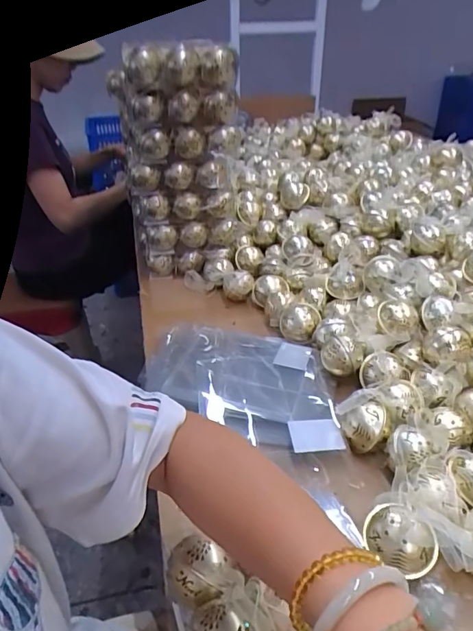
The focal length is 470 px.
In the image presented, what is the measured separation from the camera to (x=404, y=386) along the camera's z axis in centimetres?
56.0

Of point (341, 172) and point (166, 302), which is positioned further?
point (341, 172)

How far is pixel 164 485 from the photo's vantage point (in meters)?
0.346

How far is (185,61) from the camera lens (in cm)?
74.1

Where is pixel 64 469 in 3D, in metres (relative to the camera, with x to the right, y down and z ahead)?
(-0.107, 0.096, 0.292)

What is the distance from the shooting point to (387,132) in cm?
127.3

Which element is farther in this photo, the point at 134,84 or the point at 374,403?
the point at 134,84

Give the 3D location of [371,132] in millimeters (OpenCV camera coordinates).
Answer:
(376, -508, 1305)

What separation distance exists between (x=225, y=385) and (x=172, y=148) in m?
0.422

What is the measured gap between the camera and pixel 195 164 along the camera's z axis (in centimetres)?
82.7

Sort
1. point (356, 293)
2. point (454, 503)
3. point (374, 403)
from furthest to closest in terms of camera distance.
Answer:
1. point (356, 293)
2. point (374, 403)
3. point (454, 503)

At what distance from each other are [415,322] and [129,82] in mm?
573

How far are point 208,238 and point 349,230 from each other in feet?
0.884

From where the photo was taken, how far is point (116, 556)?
49.58 inches

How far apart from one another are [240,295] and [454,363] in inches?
14.83

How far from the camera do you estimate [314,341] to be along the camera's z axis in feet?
2.306

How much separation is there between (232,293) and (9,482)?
0.578 meters

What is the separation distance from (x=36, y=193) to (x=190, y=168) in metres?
0.593

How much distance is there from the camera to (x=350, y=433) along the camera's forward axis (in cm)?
52.6

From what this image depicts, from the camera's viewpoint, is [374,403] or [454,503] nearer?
[454,503]

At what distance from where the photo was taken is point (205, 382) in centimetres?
65.3

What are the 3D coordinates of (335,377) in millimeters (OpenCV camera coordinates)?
(135, 85, 642)

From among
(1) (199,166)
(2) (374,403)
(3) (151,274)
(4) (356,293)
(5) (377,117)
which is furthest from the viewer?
(5) (377,117)
